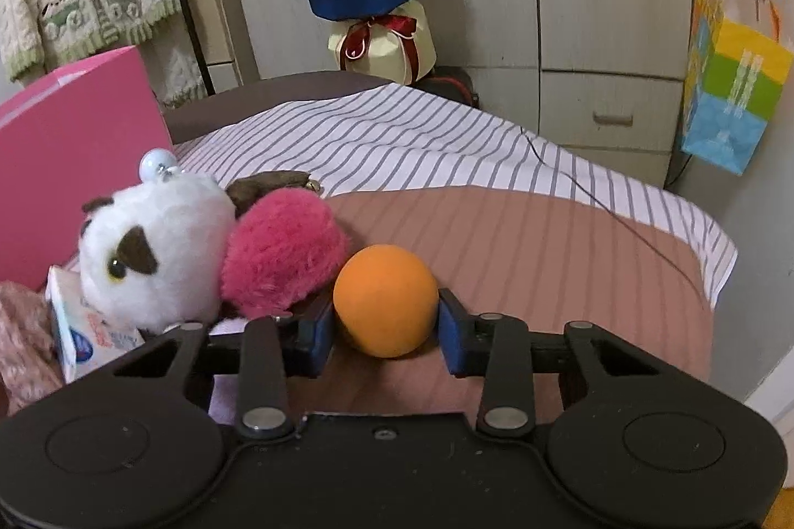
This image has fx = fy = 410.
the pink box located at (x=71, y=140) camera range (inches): 8.7
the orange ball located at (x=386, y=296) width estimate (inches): 1.3
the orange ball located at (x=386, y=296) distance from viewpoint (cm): 12.6
